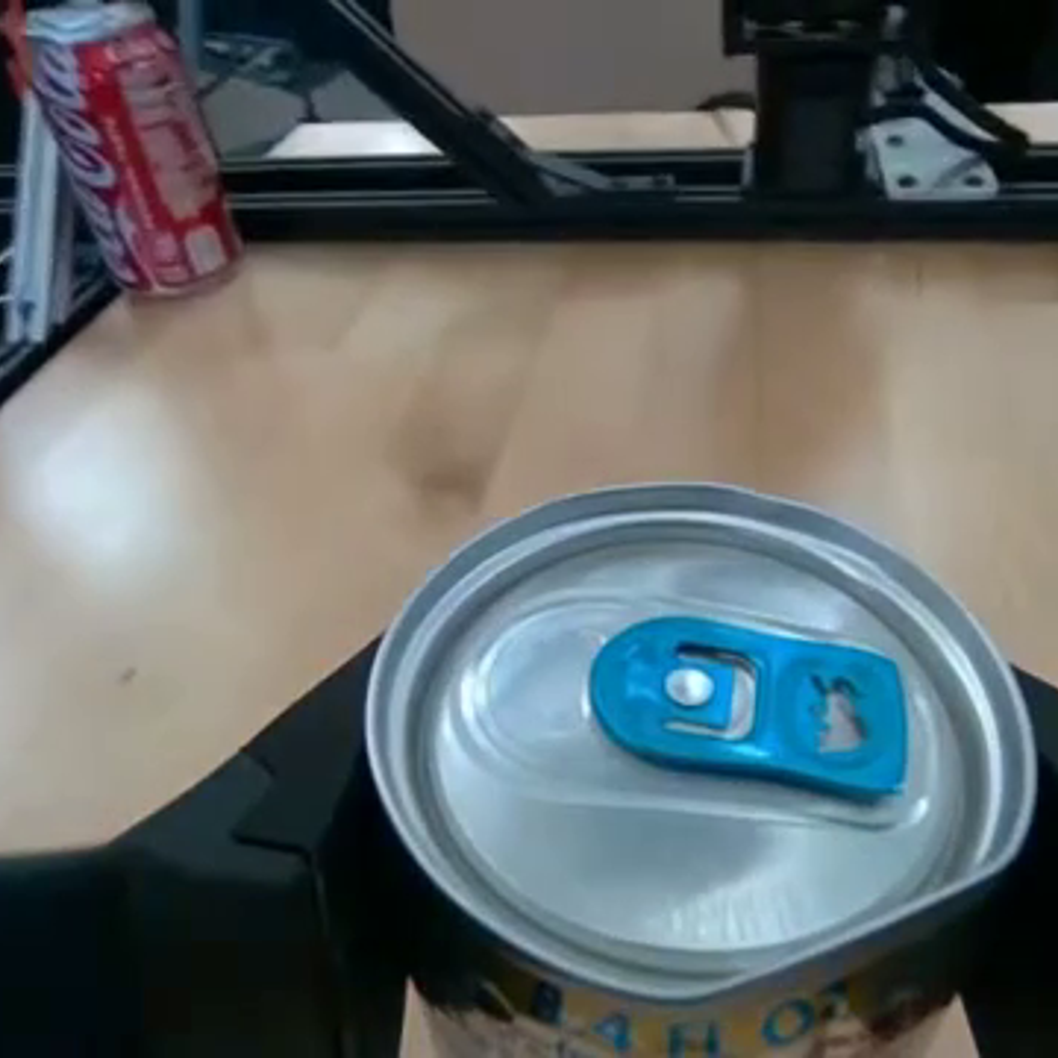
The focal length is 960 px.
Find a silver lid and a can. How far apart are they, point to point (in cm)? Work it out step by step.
Silver lid: pixel (668, 880), depth ≈ 7.1 cm
Can: pixel (700, 750), depth ≈ 7.6 cm
Difference in the image plane ≈ 0.9 cm
Depth difference = 7.6 - 7.1 = 0.5 cm
Straight-line distance = sqrt(difference in the image plane^2 + depth difference^2) = sqrt(0.9^2 + 0.5^2) = 1.0 cm
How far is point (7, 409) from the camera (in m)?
0.42
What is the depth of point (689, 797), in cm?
7.5
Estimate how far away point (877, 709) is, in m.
0.08
